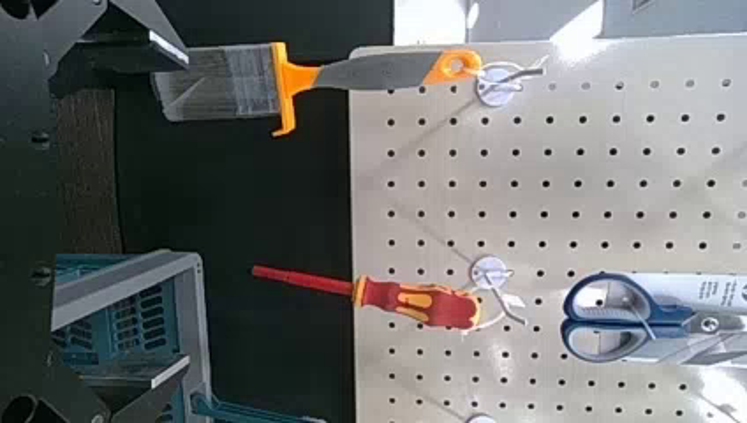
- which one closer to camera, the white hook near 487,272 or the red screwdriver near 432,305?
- The red screwdriver
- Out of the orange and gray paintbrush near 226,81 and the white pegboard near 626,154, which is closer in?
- The orange and gray paintbrush
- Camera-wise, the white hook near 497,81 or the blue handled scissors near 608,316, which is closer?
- The blue handled scissors
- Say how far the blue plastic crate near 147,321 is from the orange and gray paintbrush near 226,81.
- 20.0 centimeters
